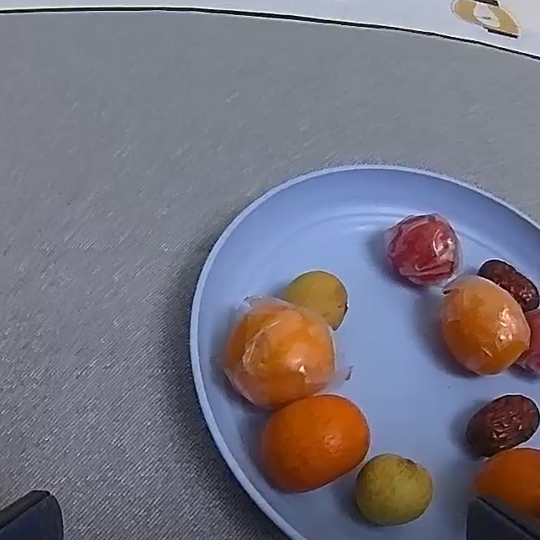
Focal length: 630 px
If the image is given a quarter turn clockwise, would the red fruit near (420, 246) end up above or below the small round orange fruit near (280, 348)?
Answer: below
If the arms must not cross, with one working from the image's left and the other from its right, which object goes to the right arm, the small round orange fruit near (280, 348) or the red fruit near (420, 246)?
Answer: the red fruit
